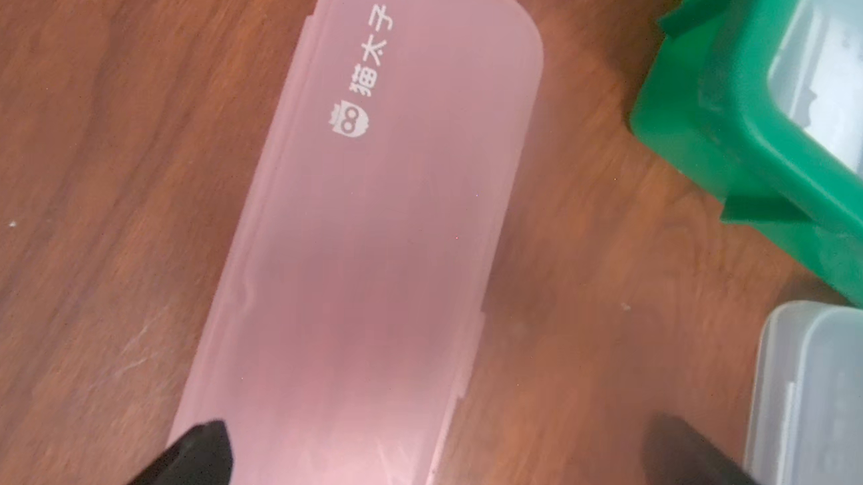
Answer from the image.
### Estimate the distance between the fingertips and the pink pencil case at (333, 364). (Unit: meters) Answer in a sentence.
Measured at the fingertips, my distance to the pink pencil case at (333, 364) is 0.046 metres.

